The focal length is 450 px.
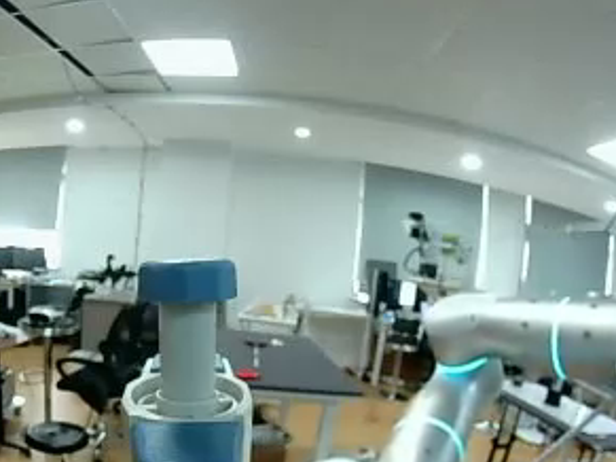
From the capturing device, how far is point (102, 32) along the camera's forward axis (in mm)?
2494

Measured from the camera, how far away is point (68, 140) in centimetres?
483.5

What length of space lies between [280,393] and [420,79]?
95.53 inches

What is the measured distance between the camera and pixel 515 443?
3369 mm

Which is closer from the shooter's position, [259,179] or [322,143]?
[322,143]

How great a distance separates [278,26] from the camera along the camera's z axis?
2.528 m

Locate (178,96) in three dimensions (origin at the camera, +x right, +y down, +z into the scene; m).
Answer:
(-1.025, -1.186, 3.645)

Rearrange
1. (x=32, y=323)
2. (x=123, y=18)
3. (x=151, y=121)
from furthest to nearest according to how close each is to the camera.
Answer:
(x=151, y=121) → (x=123, y=18) → (x=32, y=323)

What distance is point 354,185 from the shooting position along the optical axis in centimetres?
549.5

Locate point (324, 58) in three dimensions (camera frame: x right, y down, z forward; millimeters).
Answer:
(173, -1185, 2949)

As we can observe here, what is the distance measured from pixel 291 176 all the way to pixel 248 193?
54.5 centimetres

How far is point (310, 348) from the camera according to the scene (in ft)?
8.484

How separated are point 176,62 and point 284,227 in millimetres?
2707

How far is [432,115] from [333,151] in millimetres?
1593

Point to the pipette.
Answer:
[189,429]

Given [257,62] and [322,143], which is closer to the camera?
[257,62]

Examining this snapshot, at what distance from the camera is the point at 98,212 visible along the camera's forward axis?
16.687 feet

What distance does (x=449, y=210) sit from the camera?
18.379 feet
